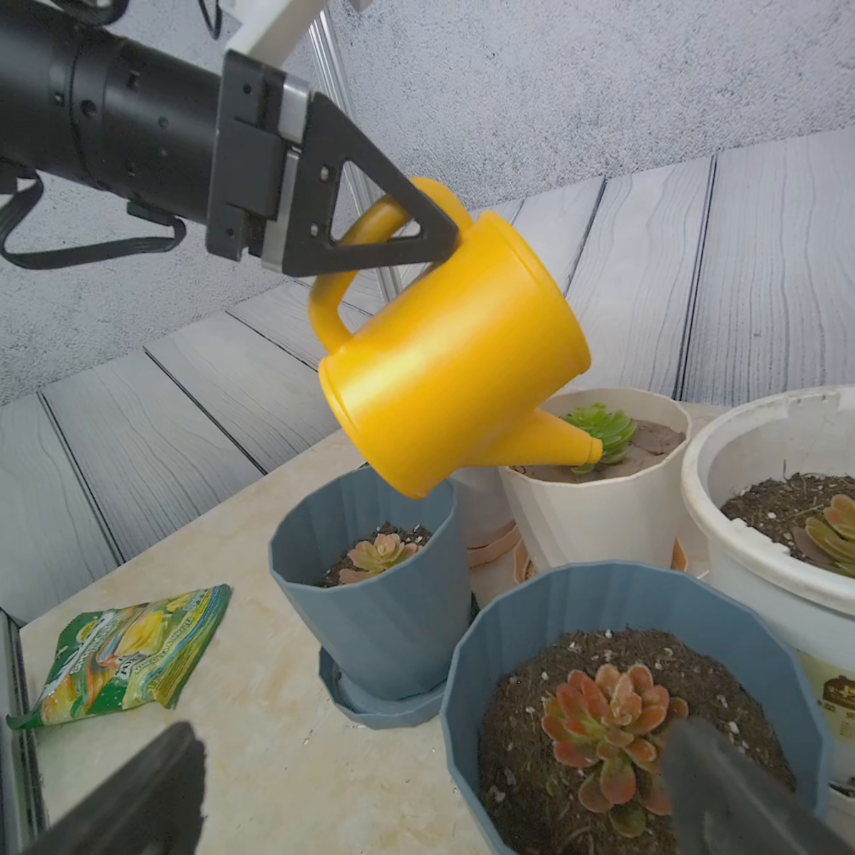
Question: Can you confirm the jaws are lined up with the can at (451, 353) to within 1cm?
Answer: No

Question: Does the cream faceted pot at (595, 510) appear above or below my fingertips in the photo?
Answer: Above

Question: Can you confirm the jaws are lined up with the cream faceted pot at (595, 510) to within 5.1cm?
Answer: No

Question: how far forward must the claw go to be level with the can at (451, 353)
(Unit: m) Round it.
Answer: 0.16m

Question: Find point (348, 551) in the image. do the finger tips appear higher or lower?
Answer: Lower

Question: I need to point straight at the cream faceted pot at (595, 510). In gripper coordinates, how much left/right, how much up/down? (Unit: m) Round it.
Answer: Right 0.09m / down 0.07m

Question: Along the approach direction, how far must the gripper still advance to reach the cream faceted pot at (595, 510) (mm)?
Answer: 190mm

